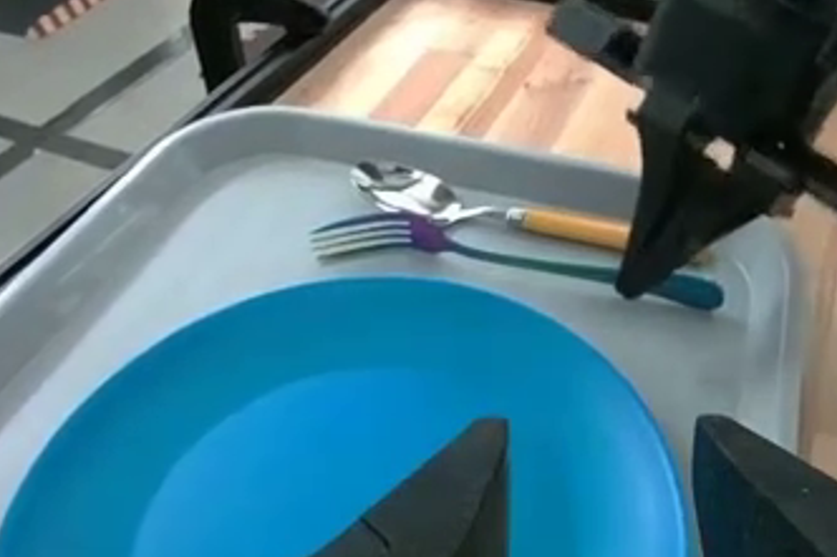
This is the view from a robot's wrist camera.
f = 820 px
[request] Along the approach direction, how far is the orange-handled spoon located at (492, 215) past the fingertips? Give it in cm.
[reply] roughly 34.1 centimetres
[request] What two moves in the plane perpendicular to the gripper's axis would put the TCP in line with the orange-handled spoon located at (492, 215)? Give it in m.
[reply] left: 0.036 metres / down: 0.046 metres
